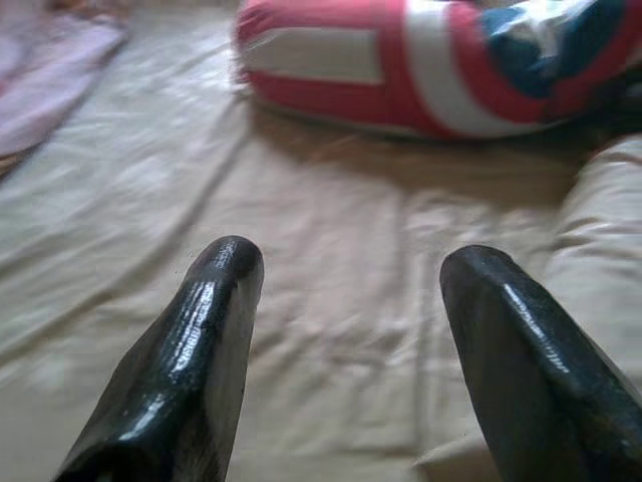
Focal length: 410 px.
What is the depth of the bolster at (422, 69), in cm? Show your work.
Actual span: about 58.6 cm
Edge pixels: (242, 69), (629, 69)
Apparent span = 629 - 242 = 387 px
Distance from the camera = focal length * actual span / apparent span = 410 * 58.6 / 387 = 62.1 cm
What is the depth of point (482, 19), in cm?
57.8
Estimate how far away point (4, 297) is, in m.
0.405
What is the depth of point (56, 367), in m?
0.359
